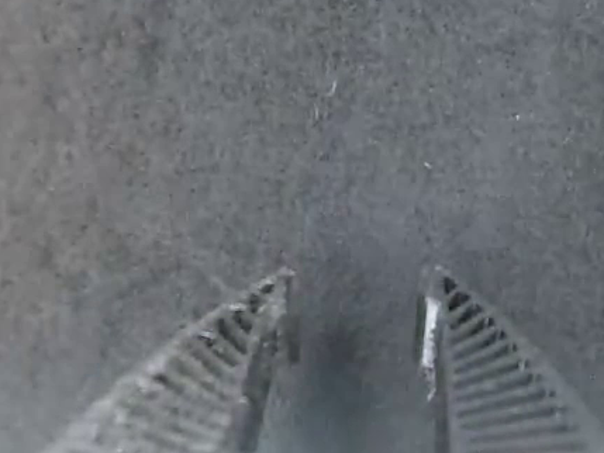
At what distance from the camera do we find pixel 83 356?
15.6 cm

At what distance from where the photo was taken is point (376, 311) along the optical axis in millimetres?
153

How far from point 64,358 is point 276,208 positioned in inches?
2.40

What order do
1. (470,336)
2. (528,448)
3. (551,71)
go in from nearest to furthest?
1. (528,448)
2. (470,336)
3. (551,71)

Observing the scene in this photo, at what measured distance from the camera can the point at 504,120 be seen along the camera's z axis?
0.495 ft

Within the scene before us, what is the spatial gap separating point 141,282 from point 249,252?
0.087ft

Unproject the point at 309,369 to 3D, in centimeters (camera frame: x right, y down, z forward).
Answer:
(0.2, 3.4, 15.3)

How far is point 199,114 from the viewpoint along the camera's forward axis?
0.503 feet

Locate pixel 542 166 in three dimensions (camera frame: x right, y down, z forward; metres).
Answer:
(0.058, -0.014, 0.151)

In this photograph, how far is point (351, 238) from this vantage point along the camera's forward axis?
15.3 centimetres

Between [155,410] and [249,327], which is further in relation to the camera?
[249,327]

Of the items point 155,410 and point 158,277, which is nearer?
point 155,410

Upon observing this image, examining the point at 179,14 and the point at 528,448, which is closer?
the point at 528,448

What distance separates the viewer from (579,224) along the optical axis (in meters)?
0.15

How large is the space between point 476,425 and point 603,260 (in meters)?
0.08

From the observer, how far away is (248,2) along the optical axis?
15.1cm

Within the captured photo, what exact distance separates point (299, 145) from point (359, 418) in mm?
66

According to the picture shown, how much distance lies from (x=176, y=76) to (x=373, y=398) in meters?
0.09

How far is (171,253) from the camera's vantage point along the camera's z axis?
155 millimetres

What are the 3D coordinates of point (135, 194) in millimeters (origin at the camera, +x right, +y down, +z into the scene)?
(-39, -8, 155)

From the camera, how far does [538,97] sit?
151 mm

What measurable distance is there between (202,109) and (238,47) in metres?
0.02

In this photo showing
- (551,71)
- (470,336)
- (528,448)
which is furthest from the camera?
(551,71)
